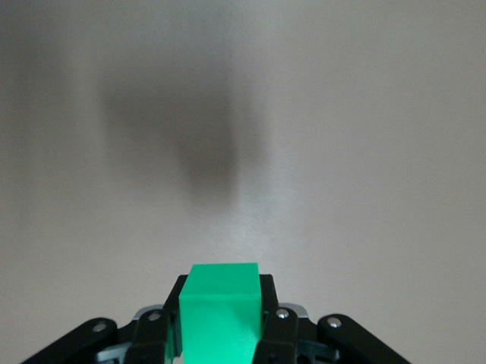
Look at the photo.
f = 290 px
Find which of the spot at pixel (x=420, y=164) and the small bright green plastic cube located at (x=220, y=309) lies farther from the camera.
the spot at pixel (x=420, y=164)
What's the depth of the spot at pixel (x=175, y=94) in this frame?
25.7 cm
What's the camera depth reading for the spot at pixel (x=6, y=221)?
26.2 cm
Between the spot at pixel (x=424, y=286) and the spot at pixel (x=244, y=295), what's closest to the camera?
the spot at pixel (x=244, y=295)
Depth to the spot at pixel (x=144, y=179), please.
26.5 cm
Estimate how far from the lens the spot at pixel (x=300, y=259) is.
28.4 cm
